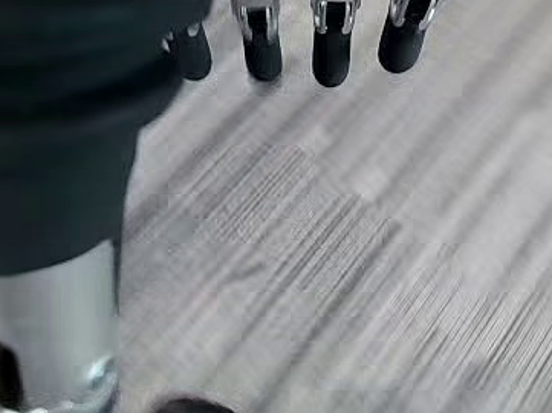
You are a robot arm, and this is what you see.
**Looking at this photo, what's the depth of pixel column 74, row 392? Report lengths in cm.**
8 cm

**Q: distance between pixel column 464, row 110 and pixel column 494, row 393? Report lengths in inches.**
15 in

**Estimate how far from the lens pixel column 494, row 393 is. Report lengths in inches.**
23 in

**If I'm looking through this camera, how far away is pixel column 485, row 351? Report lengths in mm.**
602 mm

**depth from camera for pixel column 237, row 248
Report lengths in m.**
0.65 m

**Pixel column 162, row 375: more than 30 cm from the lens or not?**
yes

